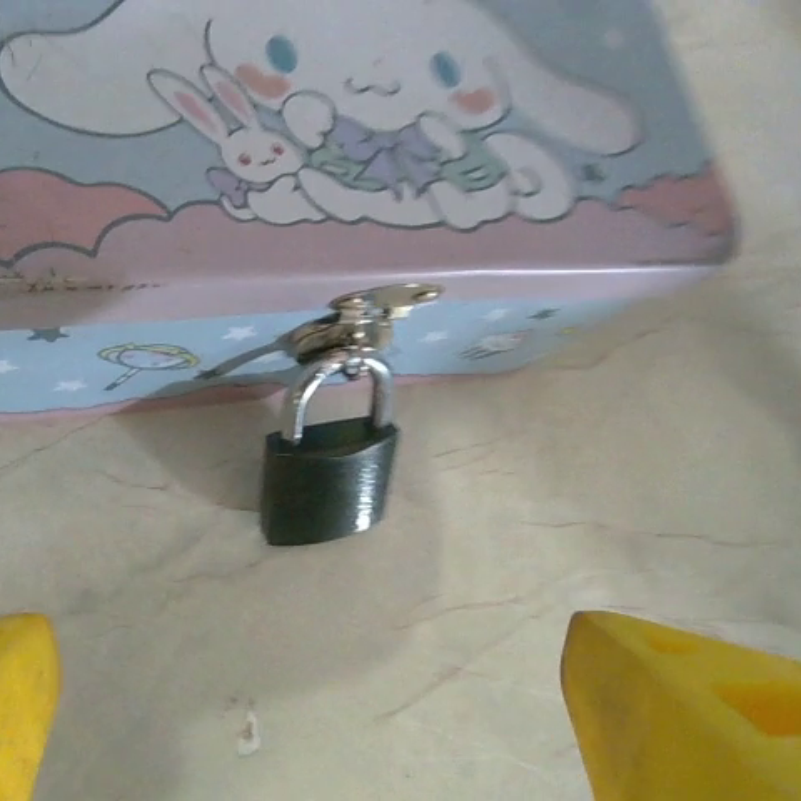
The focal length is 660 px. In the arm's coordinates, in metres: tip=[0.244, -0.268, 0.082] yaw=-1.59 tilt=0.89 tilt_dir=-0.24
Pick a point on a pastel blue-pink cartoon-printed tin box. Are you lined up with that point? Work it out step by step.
Pastel blue-pink cartoon-printed tin box: at (97, 199)
Spot straight below the gripper: (245, 658)
Offset right in the image ≈ -0.037 m
Offset up in the image ≈ 0.062 m
Image right, in the arm's axes = (cos(yaw), sin(yaw)) = (cos(-1.59), sin(-1.59)) = (-0.019, -1.000)
Image up, in the arm's axes = (-sin(yaw), cos(yaw)) = (1.000, -0.019)
Move = offset right × image right + offset up × image up = -0.037 × (-0.019, -1.000) + 0.062 × (1.000, -0.019) = (0.063, 0.036) m
Target = tip + move = (0.244, -0.268) + (0.063, 0.036) = (0.307, -0.232) m
Distance to move = √(0.063² + 0.036²) = 0.073 m
Lined up (within 0.02 m)? 0.073 ≥ 0.02, so no
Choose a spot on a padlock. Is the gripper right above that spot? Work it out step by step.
Padlock: at (326, 471)
Spot straight below the gripper: (245, 658)
Offset right in the image ≈ 0.012 m
Offset up in the image ≈ 0.038 m
Image right, in the arm's axes = (cos(yaw), sin(yaw)) = (cos(-1.59), sin(-1.59)) = (-0.019, -1.000)
Image up, in the arm's axes = (-sin(yaw), cos(yaw)) = (1.000, -0.019)
Move = offset right × image right + offset up × image up = 0.012 × (-0.019, -1.000) + 0.038 × (1.000, -0.019) = (0.038, -0.013) m
Target = tip + move = (0.244, -0.268) + (0.038, -0.013) = (0.282, -0.281) m
Distance to move = √(0.038² + (-0.013)²) = 0.040 m
Lined up (within 0.02 m)? 0.040 ≥ 0.02, so no
